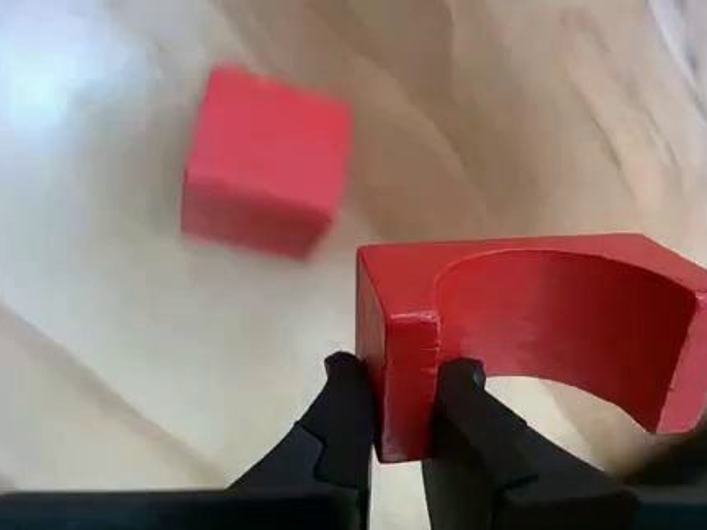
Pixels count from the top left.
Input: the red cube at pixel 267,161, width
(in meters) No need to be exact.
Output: 0.03 meters wide.
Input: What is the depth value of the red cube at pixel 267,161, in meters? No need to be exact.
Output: I'd say 0.11 meters.
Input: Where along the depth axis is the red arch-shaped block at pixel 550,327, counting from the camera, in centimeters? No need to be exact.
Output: Around 11 centimeters.
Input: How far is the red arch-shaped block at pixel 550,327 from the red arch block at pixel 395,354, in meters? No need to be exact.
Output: It's about 0.04 meters.
